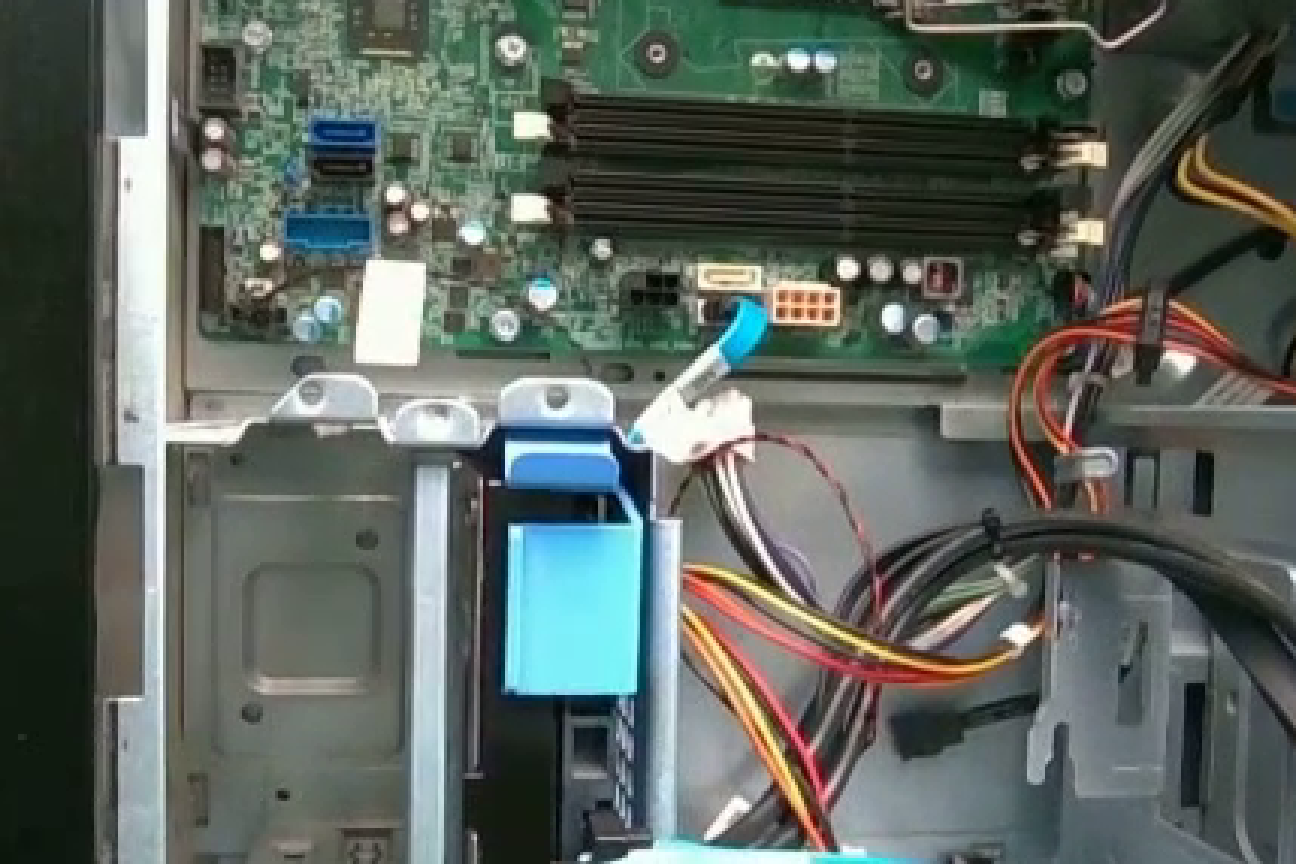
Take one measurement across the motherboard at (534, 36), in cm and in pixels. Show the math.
Actual size: about 24.4 cm
Edge pixels: (198, 33), (1086, 43)
Size in pixels = sqrt((1086 - 198)^2 + (43 - 33)^2) = 888 px
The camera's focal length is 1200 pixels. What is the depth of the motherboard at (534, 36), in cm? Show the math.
Distance = focal length * actual size / size in pixels = 1200 * 24.4 / 888 = 33.0 cm
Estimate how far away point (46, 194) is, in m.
0.155
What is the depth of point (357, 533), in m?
0.333
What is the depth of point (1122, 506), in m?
0.318
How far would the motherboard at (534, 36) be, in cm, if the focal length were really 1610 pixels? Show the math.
Distance = focal length * actual size / size in pixels = 1610 * 24.4 / 888 = 44.2 cm
